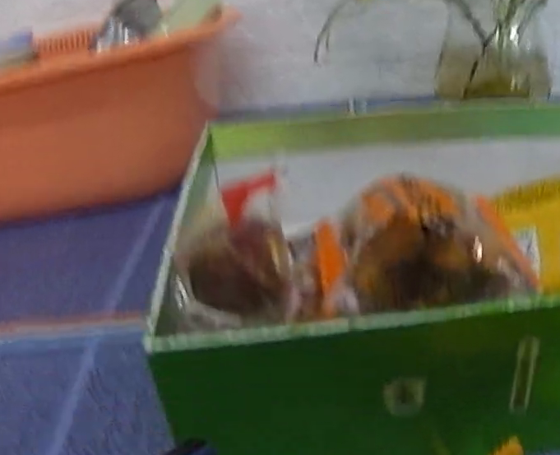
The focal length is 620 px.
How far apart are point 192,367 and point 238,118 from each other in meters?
0.496

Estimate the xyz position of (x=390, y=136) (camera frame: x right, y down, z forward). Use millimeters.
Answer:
(63, -53, 353)

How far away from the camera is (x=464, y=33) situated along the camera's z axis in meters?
0.525

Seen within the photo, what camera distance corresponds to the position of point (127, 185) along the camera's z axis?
436 mm

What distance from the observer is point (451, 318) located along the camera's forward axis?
0.533 feet

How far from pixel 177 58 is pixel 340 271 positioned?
0.846ft

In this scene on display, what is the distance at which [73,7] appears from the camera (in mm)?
619

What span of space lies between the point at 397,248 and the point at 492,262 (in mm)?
32

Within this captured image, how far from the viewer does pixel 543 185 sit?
23.8 cm

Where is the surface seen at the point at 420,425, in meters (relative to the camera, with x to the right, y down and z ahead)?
(0.043, 0.062, 0.181)

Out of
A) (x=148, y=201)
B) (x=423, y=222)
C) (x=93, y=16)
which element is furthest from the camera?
(x=93, y=16)

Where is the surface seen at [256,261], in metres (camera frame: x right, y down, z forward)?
(-0.008, 0.011, 0.201)

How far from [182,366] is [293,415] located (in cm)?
3.7

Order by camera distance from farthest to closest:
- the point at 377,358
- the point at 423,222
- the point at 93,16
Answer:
the point at 93,16 → the point at 423,222 → the point at 377,358

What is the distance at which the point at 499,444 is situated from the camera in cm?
18.7

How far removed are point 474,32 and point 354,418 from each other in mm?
443

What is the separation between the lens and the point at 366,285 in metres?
0.200

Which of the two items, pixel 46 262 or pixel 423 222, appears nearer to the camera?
pixel 423 222

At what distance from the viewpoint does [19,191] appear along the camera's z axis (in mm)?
432

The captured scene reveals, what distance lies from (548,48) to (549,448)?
1.794 ft

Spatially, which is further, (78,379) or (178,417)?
(78,379)

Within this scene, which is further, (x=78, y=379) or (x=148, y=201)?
(x=148, y=201)

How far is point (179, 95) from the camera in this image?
0.428 metres
